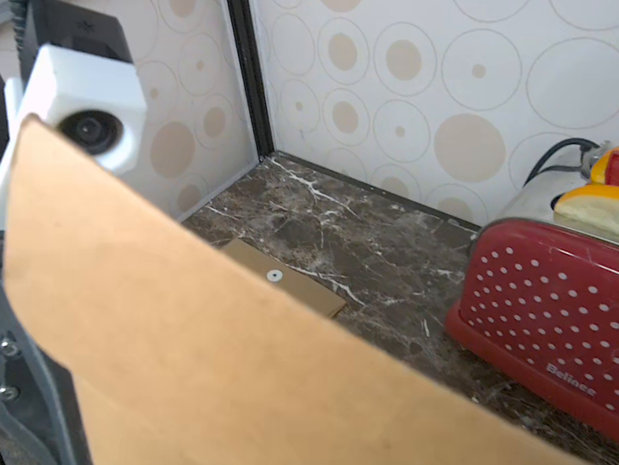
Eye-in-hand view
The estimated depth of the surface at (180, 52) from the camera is 31.8 in.
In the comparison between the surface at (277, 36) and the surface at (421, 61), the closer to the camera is the surface at (421, 61).
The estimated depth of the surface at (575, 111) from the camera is 24.5 in.
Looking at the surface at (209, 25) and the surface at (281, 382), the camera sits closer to the surface at (281, 382).
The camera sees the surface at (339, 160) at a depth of 36.3 in.
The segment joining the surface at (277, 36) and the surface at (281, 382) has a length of 33.9 in.
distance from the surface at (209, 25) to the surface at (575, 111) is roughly 23.4 in
